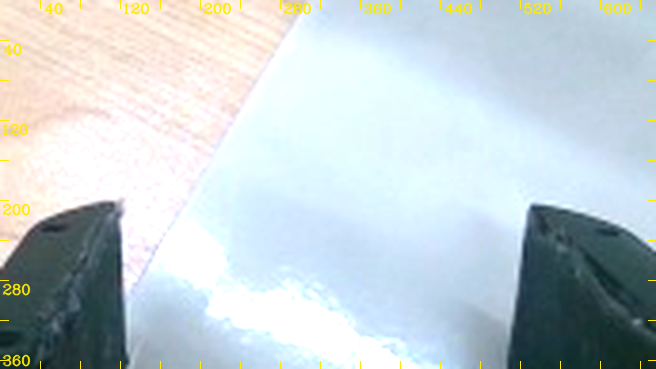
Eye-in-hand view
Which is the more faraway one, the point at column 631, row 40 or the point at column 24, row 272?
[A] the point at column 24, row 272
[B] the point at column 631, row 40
B
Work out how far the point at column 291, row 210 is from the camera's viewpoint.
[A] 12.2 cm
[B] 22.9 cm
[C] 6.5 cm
A
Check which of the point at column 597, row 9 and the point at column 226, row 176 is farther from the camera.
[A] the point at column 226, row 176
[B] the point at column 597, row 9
B
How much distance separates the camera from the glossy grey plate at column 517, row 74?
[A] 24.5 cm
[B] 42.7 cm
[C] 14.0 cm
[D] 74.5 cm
C
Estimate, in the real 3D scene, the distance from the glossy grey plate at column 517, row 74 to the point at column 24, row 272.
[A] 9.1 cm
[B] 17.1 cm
A
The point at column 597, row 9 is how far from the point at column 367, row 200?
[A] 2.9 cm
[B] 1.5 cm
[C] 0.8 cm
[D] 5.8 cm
D
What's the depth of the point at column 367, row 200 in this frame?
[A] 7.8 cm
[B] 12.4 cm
B
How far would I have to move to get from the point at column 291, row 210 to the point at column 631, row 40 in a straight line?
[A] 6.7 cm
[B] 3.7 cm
A
